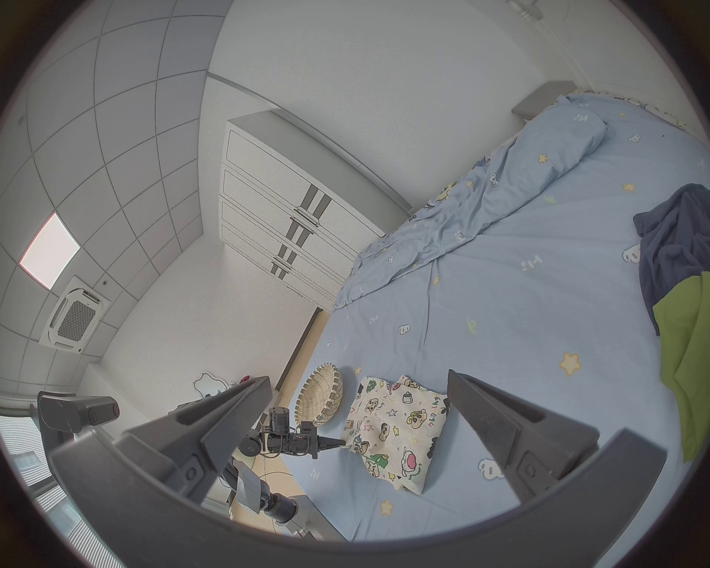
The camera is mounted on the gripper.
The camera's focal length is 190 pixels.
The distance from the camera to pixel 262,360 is 316.7 centimeters.
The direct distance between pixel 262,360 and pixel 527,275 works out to 377.2 centimeters.
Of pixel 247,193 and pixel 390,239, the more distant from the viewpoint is pixel 247,193.
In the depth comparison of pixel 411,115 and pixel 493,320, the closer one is pixel 493,320.
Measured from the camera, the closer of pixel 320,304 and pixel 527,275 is pixel 527,275.
